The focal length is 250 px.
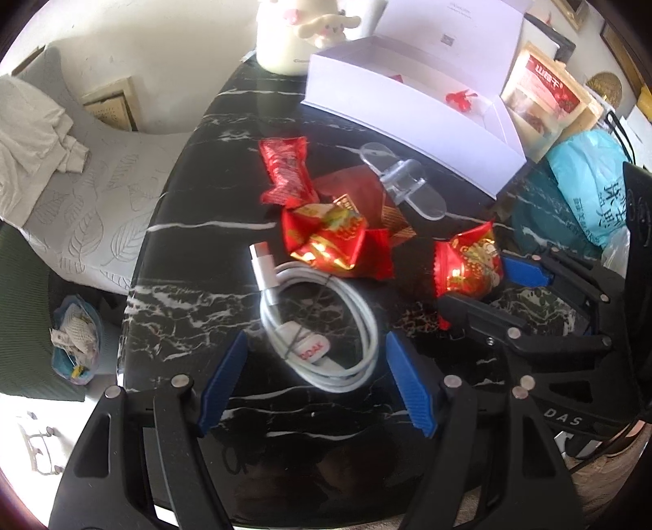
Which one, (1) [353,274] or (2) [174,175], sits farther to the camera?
(2) [174,175]

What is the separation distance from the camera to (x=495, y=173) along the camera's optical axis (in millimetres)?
176

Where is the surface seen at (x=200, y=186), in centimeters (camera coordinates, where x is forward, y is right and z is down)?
(15.6, -8.3, -5.3)

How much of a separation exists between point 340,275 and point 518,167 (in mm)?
191

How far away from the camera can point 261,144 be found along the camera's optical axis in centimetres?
17.2

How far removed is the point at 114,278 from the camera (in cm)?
38.2

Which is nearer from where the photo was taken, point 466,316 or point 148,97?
point 466,316

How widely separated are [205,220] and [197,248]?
0.80 inches

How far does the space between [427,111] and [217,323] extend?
0.22 metres

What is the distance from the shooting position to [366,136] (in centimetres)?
20.2

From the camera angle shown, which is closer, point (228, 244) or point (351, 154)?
point (228, 244)

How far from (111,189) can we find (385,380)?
26.61 inches

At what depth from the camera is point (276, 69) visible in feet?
0.75

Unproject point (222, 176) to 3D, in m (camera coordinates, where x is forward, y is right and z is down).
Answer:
(0.162, -0.068, -0.061)

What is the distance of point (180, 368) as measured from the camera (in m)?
0.11

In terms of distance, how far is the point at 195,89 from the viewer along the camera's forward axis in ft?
1.65

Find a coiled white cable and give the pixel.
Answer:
(322, 326)

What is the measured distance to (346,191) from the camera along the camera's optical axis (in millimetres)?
144
